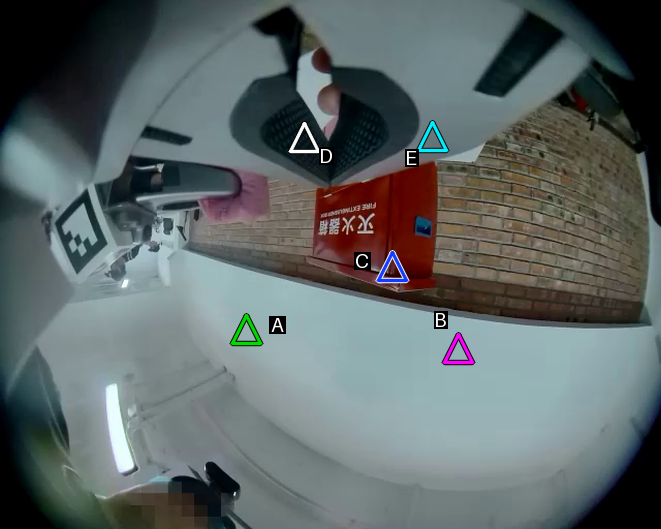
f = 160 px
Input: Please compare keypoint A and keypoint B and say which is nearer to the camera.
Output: Keypoint B
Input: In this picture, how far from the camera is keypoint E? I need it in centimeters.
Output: About 4.8 cm
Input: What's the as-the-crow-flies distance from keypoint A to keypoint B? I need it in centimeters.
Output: About 141.1 cm
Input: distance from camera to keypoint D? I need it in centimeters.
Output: About 7.7 cm
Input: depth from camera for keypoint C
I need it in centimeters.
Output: About 27.3 cm
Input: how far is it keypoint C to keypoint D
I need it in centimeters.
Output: About 24.7 cm
